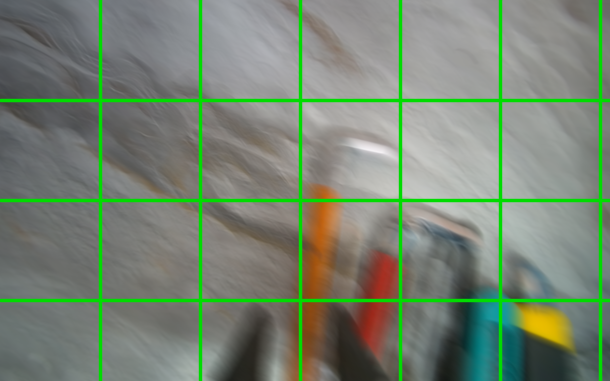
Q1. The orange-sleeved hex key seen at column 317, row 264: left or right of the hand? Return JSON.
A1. {"estimate": "right"}

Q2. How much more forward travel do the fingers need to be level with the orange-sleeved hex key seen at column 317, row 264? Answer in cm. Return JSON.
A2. {"estimate_cm": 2.4}

